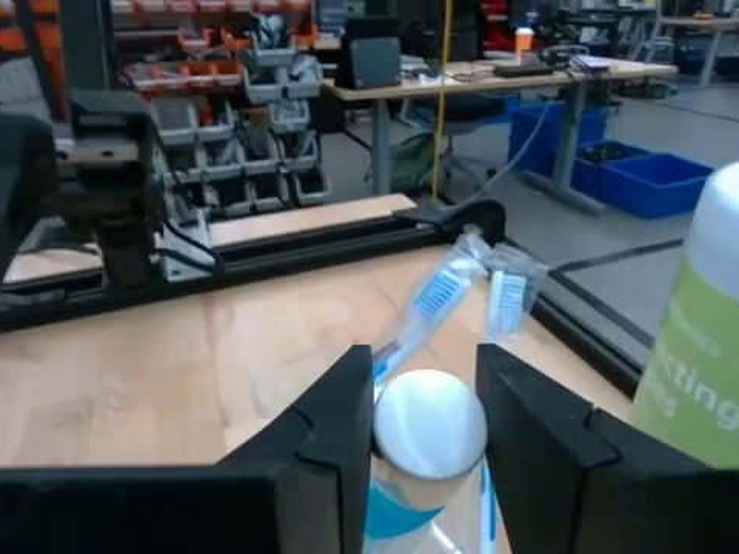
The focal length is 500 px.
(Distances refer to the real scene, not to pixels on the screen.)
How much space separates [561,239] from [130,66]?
6.780 feet

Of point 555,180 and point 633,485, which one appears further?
point 555,180

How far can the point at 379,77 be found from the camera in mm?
2015

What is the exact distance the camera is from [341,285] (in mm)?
546

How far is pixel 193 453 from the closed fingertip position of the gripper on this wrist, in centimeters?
29.8

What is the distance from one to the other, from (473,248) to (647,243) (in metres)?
2.579

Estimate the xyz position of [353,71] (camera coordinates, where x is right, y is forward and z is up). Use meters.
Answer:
(-0.063, 1.962, 0.810)

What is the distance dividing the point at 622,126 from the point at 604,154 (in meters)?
1.204

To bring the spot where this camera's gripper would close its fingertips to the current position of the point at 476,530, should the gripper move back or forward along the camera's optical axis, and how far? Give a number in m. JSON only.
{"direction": "forward", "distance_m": 0.187}

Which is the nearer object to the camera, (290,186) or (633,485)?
(633,485)

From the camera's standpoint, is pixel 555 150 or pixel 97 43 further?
pixel 555 150

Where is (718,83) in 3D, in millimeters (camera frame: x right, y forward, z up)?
(3701, 5203, 2051)

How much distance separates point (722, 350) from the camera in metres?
0.185

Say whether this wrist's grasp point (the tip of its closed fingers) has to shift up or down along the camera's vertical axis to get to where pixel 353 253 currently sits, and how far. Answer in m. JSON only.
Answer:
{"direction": "up", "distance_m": 0.047}

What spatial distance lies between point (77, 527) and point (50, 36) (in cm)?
249.7

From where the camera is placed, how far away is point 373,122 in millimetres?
2463

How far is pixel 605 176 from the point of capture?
9.307 feet

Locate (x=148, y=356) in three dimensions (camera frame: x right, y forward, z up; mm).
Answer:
(-198, 447, -71)

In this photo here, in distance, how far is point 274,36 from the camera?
1871 millimetres

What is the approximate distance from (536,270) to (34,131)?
23.3 centimetres

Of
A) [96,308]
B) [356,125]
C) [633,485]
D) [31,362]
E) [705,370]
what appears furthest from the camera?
[356,125]

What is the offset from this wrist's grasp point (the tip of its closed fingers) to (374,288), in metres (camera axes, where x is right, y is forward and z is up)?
(-0.006, 0.429, 0.007)

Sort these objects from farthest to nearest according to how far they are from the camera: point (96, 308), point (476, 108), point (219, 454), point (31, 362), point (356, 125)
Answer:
point (356, 125)
point (476, 108)
point (96, 308)
point (31, 362)
point (219, 454)

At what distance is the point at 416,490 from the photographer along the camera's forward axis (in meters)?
0.093

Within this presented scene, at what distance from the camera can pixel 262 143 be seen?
2.074m

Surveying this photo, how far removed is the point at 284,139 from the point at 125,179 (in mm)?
1733

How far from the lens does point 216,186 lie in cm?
203.9
